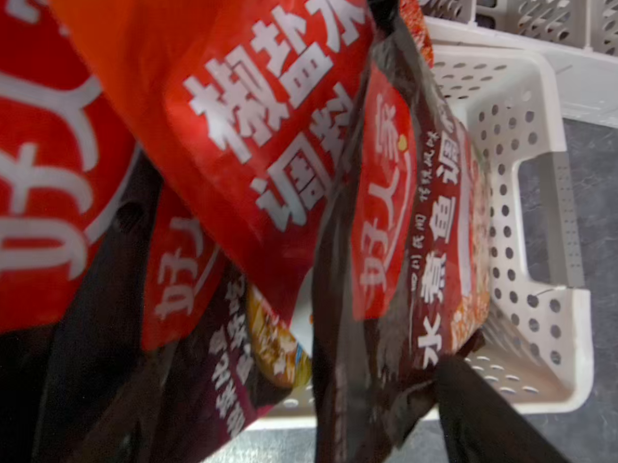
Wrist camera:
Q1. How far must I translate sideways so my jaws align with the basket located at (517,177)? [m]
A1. Right: 0.167 m.

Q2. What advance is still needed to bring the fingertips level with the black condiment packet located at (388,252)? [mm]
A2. Roughly 60 mm.

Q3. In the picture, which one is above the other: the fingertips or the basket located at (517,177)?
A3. The basket located at (517,177).

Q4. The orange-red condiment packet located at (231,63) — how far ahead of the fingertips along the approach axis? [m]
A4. Roughly 0.051 m.

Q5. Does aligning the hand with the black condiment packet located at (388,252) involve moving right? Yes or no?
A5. Yes.

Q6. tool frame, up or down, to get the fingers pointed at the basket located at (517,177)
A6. Down.

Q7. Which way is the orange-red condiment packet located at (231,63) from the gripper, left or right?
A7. Left.

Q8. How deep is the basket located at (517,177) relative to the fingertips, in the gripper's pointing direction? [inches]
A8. Roughly 6.8 in.

